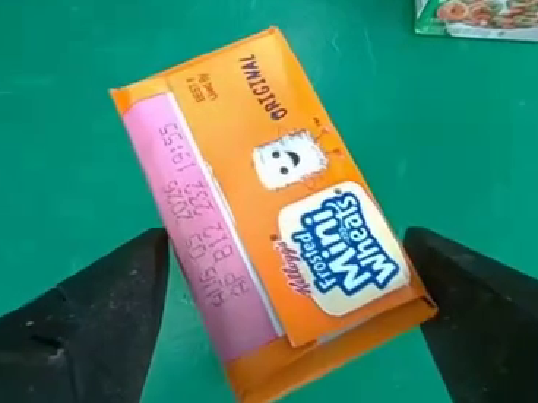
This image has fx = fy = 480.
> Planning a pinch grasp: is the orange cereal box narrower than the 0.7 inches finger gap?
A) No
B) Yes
A
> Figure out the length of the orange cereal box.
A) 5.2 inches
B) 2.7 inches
B
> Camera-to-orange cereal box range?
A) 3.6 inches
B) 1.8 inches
A
